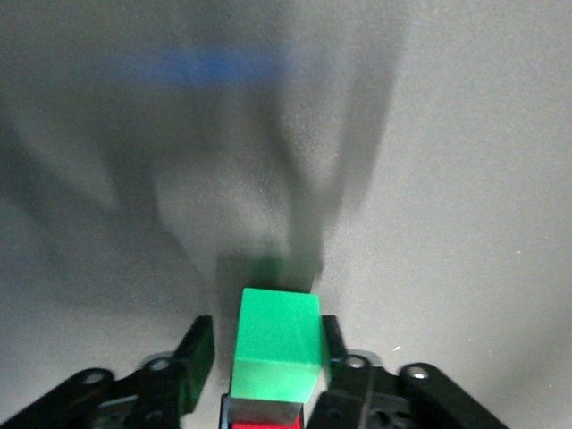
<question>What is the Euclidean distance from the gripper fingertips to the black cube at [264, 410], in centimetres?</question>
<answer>Distance is 2.6 centimetres.</answer>
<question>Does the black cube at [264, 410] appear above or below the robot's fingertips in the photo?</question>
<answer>In the photo, the black cube at [264, 410] is below the robot's fingertips.</answer>
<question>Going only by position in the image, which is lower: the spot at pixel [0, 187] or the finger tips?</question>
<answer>The finger tips are lower in the image.</answer>
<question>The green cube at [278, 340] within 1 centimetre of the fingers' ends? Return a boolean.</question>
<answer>false</answer>
